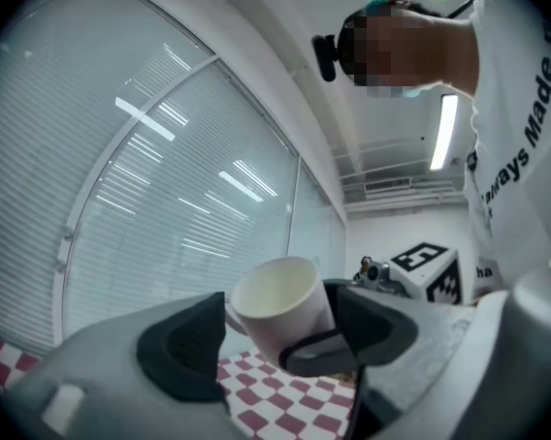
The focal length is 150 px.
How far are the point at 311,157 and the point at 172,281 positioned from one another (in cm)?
206.8

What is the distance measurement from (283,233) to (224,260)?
599mm

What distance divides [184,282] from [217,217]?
34.3 centimetres

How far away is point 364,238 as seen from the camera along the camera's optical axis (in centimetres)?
334.3

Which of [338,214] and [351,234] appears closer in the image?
[338,214]

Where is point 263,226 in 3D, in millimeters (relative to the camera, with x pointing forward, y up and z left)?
(1008, -44, 84)

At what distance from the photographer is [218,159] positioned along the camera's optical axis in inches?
28.98

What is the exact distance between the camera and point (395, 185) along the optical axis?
2.870 m

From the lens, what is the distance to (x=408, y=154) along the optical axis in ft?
7.777

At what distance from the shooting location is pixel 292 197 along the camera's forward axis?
1385 millimetres

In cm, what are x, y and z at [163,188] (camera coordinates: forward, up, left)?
(50.2, 12.7, 45.1)

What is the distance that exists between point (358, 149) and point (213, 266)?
10.865 ft

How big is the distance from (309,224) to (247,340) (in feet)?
4.266

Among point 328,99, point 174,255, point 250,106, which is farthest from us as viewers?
point 328,99

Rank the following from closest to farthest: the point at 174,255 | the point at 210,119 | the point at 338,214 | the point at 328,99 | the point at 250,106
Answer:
the point at 174,255 < the point at 210,119 < the point at 250,106 < the point at 328,99 < the point at 338,214

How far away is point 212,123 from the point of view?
0.702 metres

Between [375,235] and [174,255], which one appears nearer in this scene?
[174,255]

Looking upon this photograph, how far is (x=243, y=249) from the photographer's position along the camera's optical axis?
2.759 ft

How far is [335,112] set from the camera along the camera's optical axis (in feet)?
6.848

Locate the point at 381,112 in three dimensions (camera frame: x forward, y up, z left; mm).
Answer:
(1879, 1901, -1859)

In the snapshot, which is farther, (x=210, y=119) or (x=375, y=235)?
(x=375, y=235)

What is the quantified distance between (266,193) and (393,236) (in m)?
3.627

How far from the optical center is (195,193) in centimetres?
62.1
